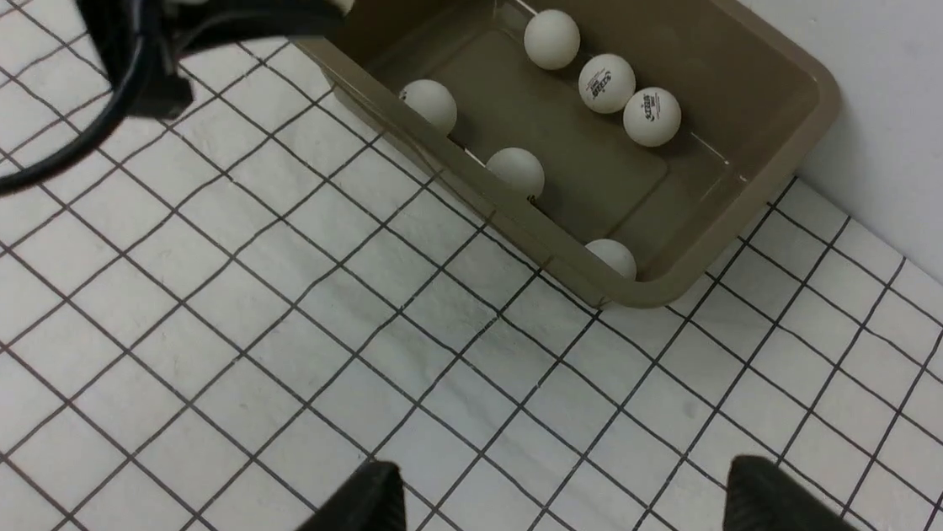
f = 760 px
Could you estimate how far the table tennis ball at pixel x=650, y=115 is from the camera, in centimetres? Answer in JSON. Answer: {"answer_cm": 52.9}
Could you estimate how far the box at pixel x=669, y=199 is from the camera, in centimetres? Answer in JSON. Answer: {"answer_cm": 53.9}
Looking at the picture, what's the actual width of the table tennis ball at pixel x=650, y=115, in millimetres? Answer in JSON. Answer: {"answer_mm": 39}
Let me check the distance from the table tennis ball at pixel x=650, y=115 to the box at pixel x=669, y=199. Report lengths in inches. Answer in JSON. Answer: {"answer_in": 2.3}
